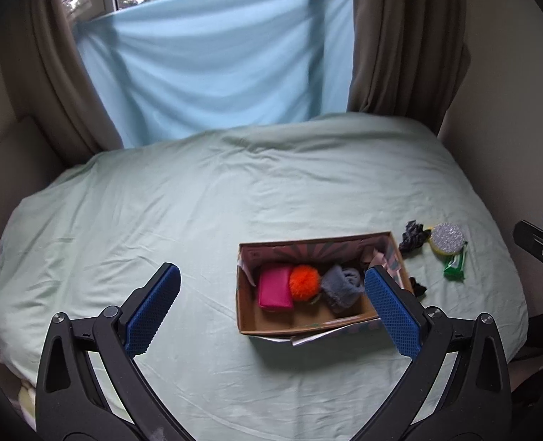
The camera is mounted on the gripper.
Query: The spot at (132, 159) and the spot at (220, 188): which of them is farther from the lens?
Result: spot at (132, 159)
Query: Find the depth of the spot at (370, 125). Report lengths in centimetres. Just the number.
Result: 74.7
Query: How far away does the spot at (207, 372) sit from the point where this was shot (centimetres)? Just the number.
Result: 35.9
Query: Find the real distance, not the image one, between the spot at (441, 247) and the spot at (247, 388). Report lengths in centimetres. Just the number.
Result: 57.3
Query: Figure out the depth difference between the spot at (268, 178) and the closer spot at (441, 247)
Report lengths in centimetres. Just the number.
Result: 21.4
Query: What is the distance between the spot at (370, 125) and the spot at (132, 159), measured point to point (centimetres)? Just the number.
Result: 101.0
